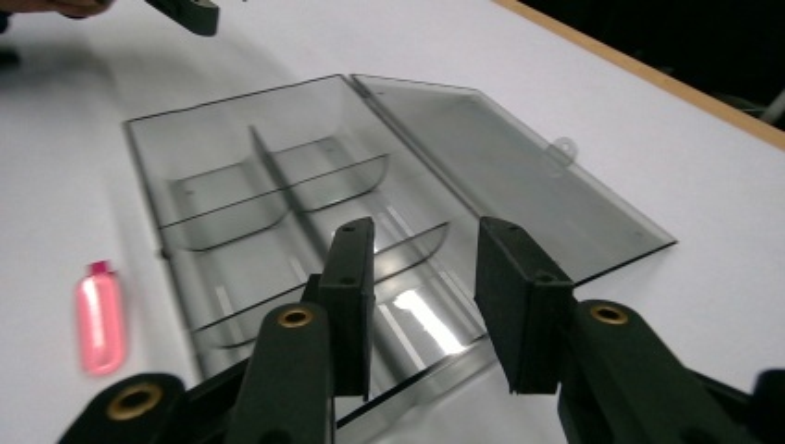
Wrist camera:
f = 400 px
camera range to the pink tube	18 cm
